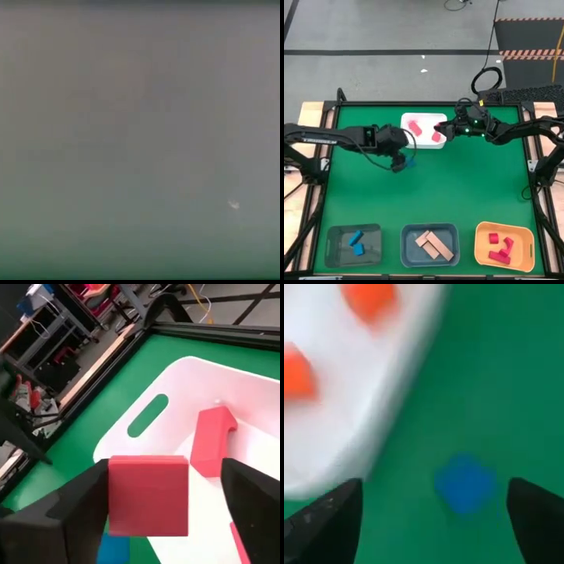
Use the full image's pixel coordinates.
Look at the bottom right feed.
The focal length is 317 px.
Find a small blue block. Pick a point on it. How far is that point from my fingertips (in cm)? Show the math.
Where the fingertips would meet: at (435, 497), depth ≈ 11.0 cm
Small blue block: at (465, 482), depth ≈ 22.0 cm
Forward = object depth - fingertip depth = 22.0 - 11.0 = 11.0 cm
Right of the fingertips ≈ 3.1 cm
Down from the fingertips ≈ 0.9 cm
Straight-line distance = √(forward² + right² + down²) = √(11.0² + 3.1² + 0.9²) = 11.5 cm
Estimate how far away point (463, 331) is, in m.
0.251
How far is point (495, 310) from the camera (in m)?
0.253
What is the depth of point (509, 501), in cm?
10.6
